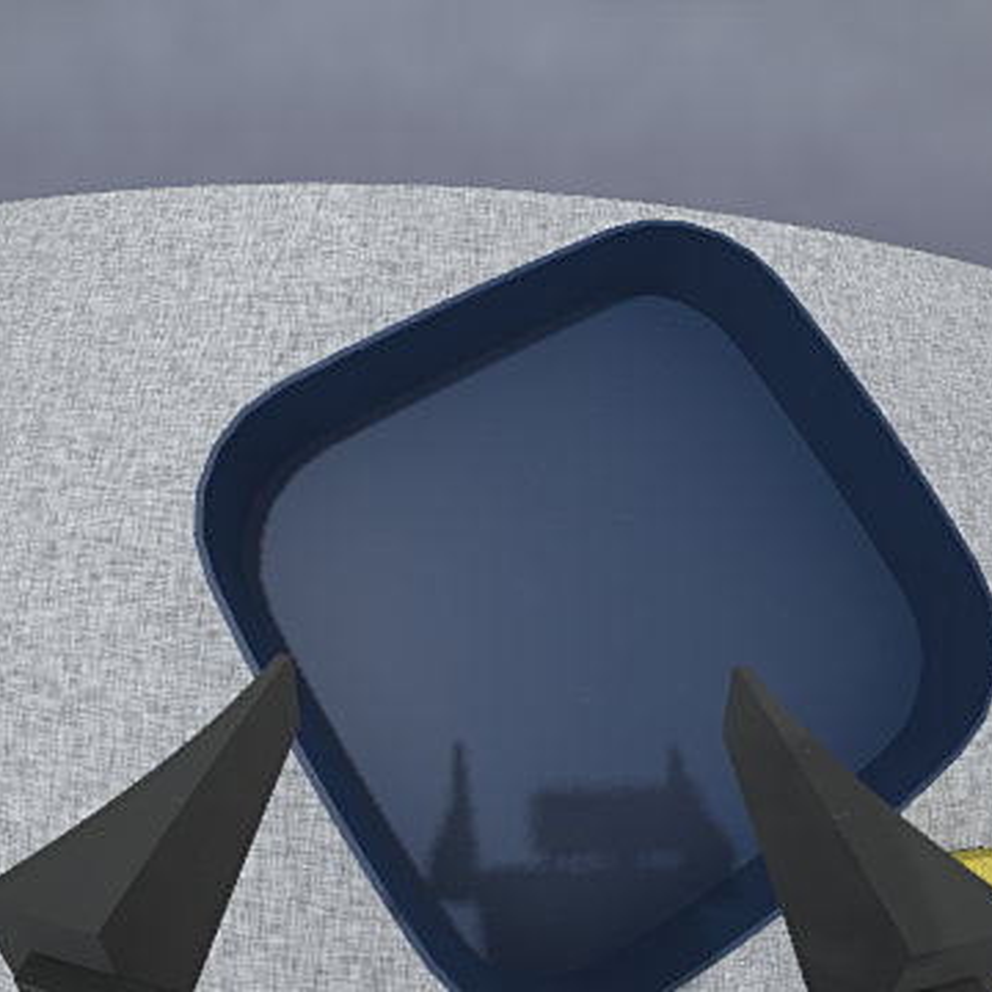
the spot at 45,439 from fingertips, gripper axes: left: 26.6 centimeters, up: 1.2 centimeters and forward: 22.0 centimeters
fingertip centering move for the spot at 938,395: right: 27.2 centimeters and up: 2.9 centimeters
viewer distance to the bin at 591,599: 35.3 centimeters
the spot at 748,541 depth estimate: 36.8 centimeters
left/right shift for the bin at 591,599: right: 3.6 centimeters
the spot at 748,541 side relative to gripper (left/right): right
